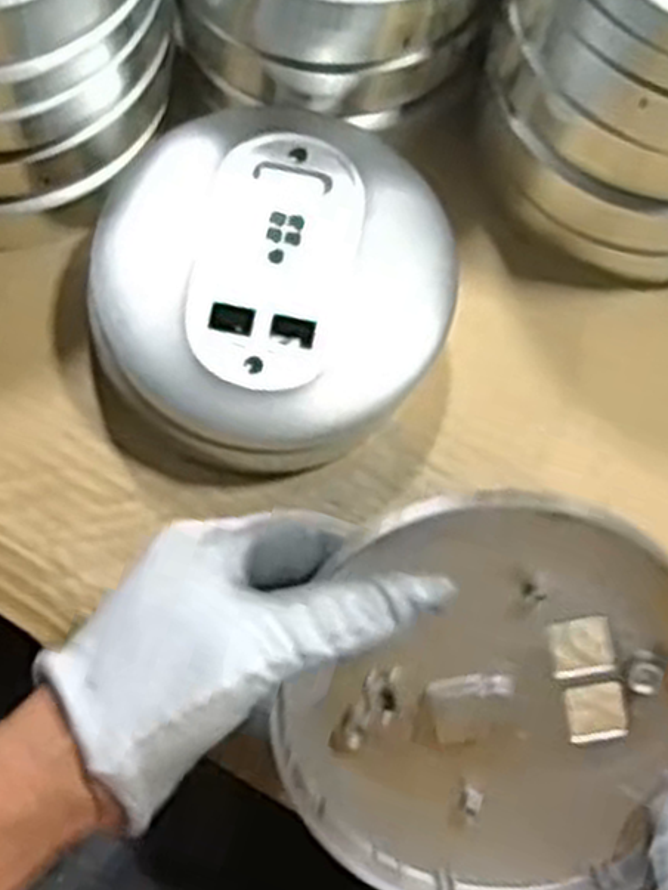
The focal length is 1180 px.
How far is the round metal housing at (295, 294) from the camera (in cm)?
46.4
